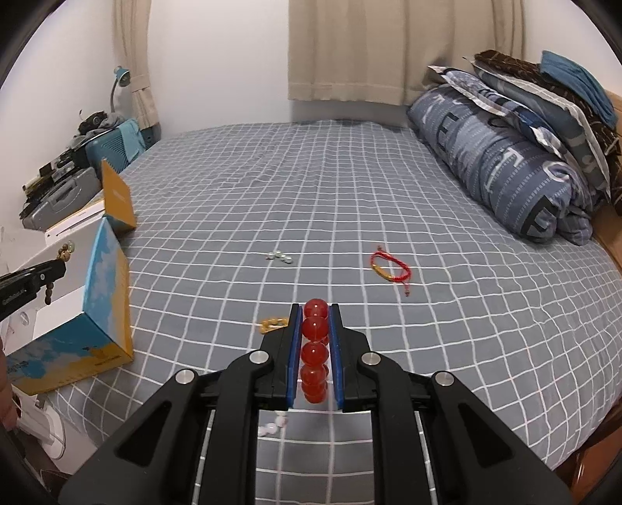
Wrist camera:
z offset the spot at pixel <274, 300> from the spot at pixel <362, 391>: 10.5 inches
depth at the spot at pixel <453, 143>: 25.0 inches
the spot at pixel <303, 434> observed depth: 7.6 inches
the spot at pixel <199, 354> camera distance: 10.2 inches
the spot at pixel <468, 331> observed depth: 10.9 inches
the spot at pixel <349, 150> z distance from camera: 33.9 inches
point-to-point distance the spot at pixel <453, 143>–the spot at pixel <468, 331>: 25.1 inches
